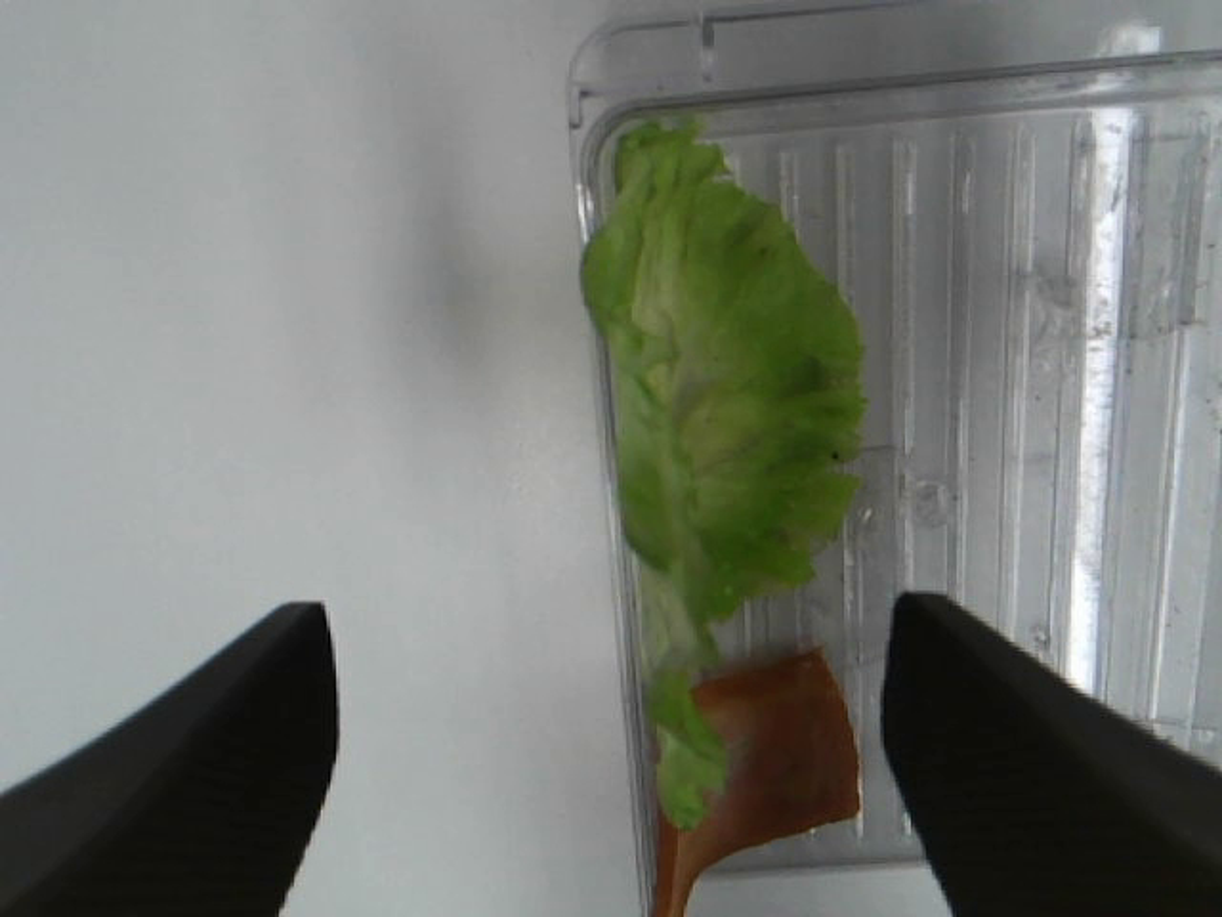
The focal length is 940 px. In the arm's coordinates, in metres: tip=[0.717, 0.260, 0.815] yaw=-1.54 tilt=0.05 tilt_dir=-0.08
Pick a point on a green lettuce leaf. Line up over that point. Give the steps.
Green lettuce leaf: at (716, 402)
Going straight down, the gripper lands at: (599, 445)
Gap right in the picture ≈ 0.022 m
Gap up in the picture ≈ 0.013 m
Picture right, in the arm's axes = (cos(yaw), sin(yaw)) = (cos(-1.54), sin(-1.54)) = (0.031, -1.000)
Picture up, in the arm's axes = (-sin(yaw), cos(yaw)) = (1.000, 0.031)
Move = gap right × picture right + gap up × picture up = 0.022 × (0.031, -1.000) + 0.013 × (1.000, 0.031) = (0.014, -0.022) m
New position = tip + move = (0.717, 0.260) + (0.014, -0.022) = (0.731, 0.238) m
Distance to move = √(0.014² + (-0.022)²) = 0.026 m
Lined up already (within 0.02 m)? 0.026 ≥ 0.02, so no
